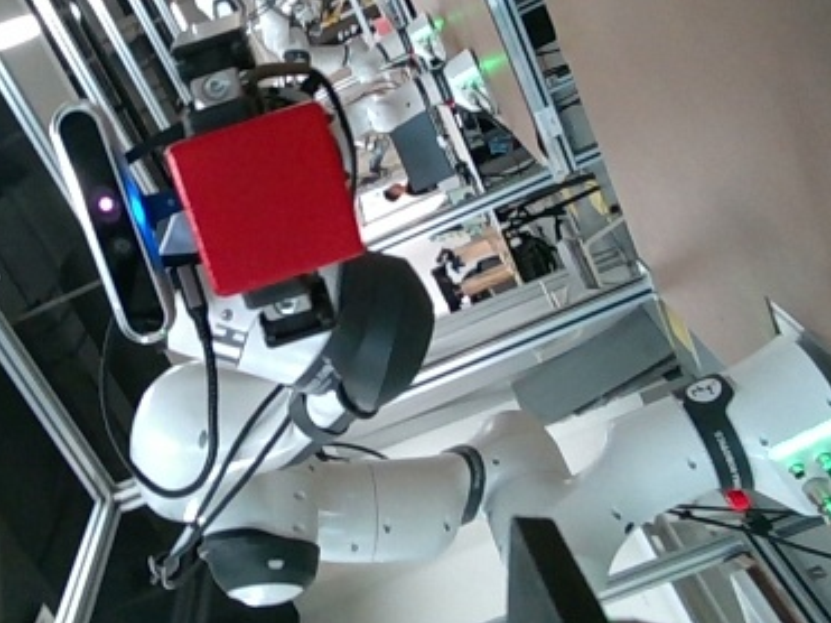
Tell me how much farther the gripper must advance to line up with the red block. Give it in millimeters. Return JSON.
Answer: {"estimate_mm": 133}
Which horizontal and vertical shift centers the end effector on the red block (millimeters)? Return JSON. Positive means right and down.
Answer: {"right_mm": -8, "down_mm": -51}
